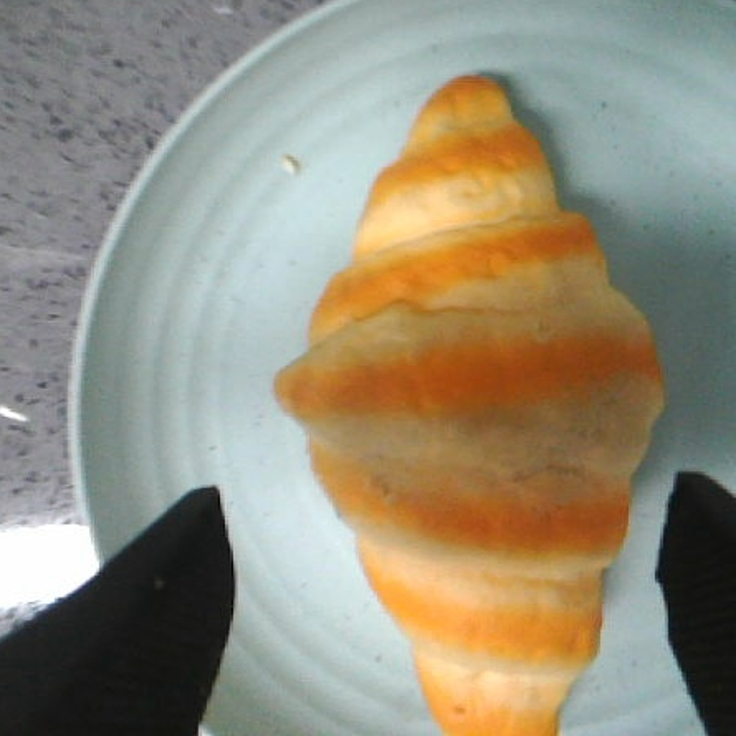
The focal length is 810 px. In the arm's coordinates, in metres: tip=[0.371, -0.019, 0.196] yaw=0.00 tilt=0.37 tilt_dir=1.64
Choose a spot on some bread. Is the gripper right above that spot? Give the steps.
Bread: at (472, 392)
Where the gripper would land: (459, 484)
Error right in the image ≈ 0.003 m
Error up in the image ≈ 0.018 m
Image right, in the arm's axes = (cos(yaw), sin(yaw)) = (cos(0.00), sin(0.00)) = (1.000, 0.000)
Image up, in the arm's axes = (-sin(yaw), cos(yaw)) = (0.000, 1.000)
Move = error right * image right + error up * image up = 0.003 * (1.000, 0.000) + 0.018 * (0.000, 1.000) = (0.003, 0.018) m
Target = tip + move = (0.371, -0.019) + (0.003, 0.018) = (0.374, -0.001) m
Length of the move = sqrt(0.003^2 + 0.018^2) = 0.018 m
Lined up (within 0.02 m)? 0.018 < 0.02, so yes
